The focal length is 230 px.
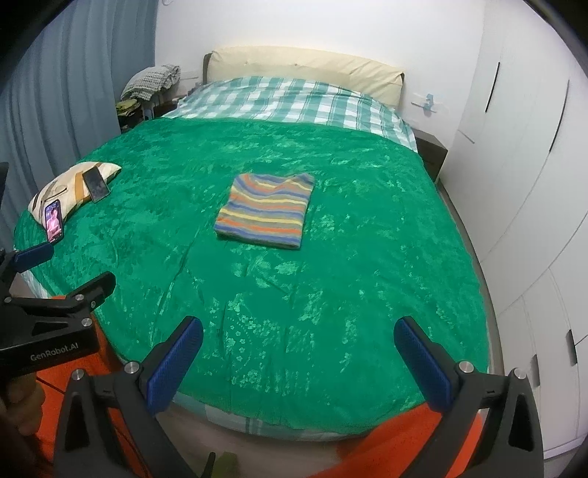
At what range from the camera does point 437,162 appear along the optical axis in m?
1.48

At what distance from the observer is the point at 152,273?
0.40 metres

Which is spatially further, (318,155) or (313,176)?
(318,155)

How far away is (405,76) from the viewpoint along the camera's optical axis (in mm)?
1312

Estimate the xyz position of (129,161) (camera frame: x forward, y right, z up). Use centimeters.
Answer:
(71.3, -71.1, 38.8)

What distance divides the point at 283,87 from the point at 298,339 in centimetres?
168.8

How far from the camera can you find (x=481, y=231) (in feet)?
3.79

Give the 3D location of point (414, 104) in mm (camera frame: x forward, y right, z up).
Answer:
(1480, 1040, 1302)

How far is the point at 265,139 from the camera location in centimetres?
89.2

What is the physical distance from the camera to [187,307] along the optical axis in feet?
1.19

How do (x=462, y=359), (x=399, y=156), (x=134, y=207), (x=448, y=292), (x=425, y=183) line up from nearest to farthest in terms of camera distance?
(x=462, y=359) < (x=448, y=292) < (x=134, y=207) < (x=425, y=183) < (x=399, y=156)

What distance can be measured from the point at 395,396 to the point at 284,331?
22.2 centimetres

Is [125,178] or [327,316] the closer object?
[327,316]

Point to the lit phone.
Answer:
(53, 221)

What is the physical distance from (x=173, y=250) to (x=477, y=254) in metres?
1.65

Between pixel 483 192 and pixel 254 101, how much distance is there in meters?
1.75

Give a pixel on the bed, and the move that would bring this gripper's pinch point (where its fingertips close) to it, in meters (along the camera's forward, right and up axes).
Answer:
(294, 313), offset (0.252, -0.004, -0.068)

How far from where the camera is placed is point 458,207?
148.5 cm

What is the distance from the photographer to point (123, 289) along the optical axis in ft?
1.19
